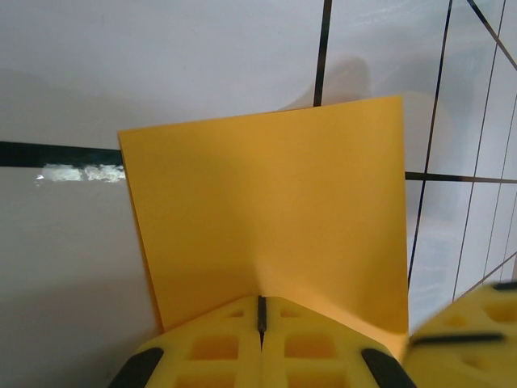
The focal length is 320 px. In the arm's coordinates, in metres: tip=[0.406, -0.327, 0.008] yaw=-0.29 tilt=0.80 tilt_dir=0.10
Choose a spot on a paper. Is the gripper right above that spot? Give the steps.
Paper: pixel (275, 218)
Going straight down, the gripper lands at: (255, 308)
Error right in the image ≈ 0.006 m
Error up in the image ≈ 0.027 m
Image right, in the arm's axes = (cos(yaw), sin(yaw)) = (cos(-0.29), sin(-0.29)) = (0.958, -0.286)
Image up, in the arm's axes = (-sin(yaw), cos(yaw)) = (0.286, 0.958)
Move = error right × image right + error up × image up = 0.006 × (0.958, -0.286) + 0.027 × (0.286, 0.958) = (0.013, 0.024) m
Target = tip + move = (0.406, -0.327) + (0.013, 0.024) = (0.419, -0.303) m
Distance to move = √(0.013² + 0.024²) = 0.027 m
Lined up (within 0.02 m)? 0.027 ≥ 0.02, so no
